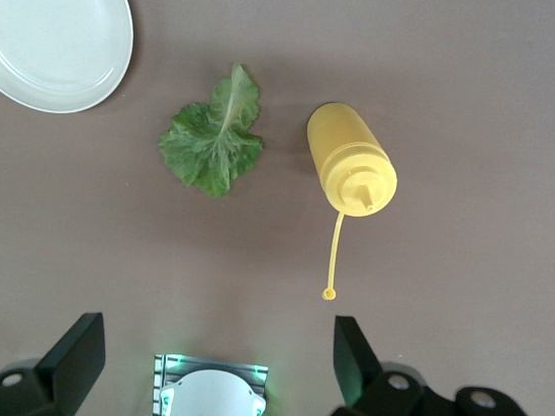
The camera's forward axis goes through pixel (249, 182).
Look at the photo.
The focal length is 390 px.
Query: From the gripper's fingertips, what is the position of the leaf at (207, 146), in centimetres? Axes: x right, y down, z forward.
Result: (-4.0, -10.5, 31.9)
